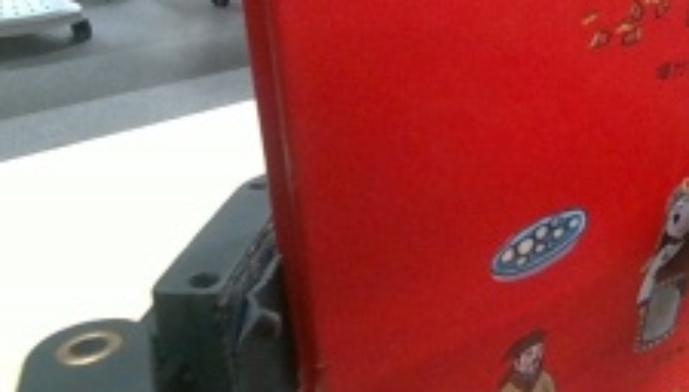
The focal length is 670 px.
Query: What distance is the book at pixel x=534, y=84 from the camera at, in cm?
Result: 6.7 cm.
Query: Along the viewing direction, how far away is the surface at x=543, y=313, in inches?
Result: 3.4 in.
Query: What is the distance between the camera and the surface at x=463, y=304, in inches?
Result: 3.1 in.
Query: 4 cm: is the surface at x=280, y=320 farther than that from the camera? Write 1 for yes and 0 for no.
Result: 1
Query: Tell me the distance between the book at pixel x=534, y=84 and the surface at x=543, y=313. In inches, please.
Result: 1.3 in.
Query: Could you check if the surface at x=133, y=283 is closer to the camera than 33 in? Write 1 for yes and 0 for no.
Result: 1
